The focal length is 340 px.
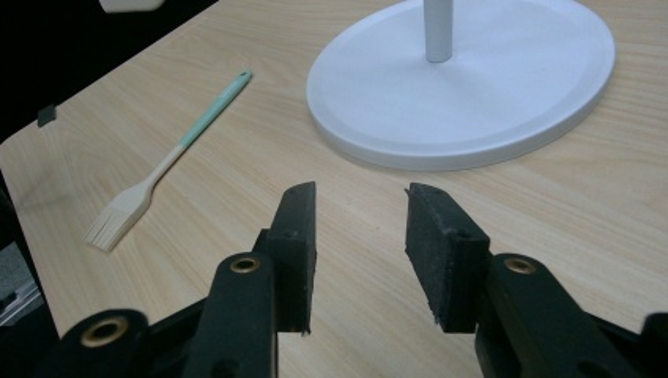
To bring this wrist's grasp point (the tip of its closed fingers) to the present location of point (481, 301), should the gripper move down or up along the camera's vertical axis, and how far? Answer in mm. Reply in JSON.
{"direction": "down", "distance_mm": 18}

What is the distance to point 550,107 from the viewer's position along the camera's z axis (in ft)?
0.633

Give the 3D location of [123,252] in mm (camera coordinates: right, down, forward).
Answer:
(-142, 44, 230)

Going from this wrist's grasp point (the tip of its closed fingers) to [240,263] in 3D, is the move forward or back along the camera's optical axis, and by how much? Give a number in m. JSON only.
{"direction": "back", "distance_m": 0.041}

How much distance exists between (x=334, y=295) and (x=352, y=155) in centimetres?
9.4

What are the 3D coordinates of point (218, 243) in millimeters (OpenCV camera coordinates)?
(-72, 34, 213)

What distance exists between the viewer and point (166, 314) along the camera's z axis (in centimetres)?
19.1

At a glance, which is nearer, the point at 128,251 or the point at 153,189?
the point at 128,251

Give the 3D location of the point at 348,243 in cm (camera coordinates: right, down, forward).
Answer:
(0.9, 3.0, 18.7)

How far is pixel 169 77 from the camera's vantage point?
389 millimetres

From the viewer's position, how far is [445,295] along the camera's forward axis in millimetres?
76

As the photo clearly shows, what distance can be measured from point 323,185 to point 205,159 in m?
0.110

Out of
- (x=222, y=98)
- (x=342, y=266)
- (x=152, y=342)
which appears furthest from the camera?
(x=222, y=98)

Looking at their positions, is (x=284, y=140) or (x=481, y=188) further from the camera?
(x=284, y=140)

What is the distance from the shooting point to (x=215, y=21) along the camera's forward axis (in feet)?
1.533

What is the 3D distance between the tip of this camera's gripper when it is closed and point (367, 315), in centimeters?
7.1

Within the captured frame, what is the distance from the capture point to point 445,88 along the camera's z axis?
0.754ft

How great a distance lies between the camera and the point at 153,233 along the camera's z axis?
0.234m

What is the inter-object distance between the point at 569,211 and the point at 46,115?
0.539m

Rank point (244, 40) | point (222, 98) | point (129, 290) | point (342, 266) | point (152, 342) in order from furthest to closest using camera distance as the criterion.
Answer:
point (244, 40)
point (222, 98)
point (129, 290)
point (342, 266)
point (152, 342)

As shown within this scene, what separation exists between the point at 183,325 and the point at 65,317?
20.5 centimetres

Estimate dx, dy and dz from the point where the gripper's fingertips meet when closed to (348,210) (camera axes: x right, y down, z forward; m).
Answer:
(0.000, 0.006, 0.089)

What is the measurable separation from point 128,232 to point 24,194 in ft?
0.520

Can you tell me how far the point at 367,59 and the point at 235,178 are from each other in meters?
0.143

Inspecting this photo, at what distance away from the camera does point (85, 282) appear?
22.3 cm

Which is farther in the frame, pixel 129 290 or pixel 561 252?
pixel 129 290

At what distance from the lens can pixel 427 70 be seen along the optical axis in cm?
24.8
